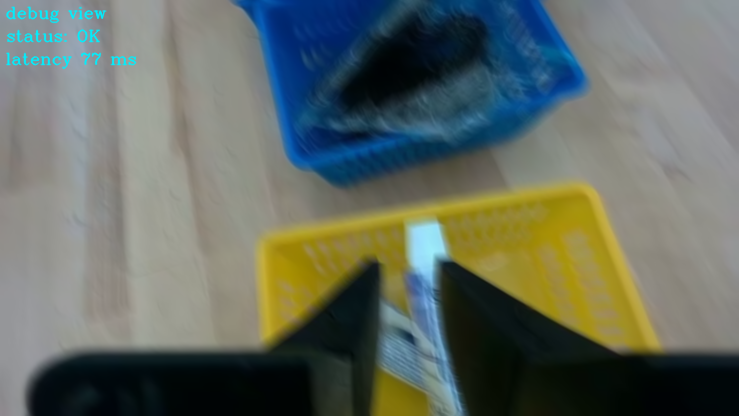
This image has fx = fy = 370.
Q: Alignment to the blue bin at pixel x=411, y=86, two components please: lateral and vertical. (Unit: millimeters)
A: 9 mm right; 48 mm up
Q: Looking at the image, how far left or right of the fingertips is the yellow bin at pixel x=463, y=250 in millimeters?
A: 39 mm right
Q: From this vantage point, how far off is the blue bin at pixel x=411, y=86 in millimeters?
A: 186 mm
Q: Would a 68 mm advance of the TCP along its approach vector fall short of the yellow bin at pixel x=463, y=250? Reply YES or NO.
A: YES
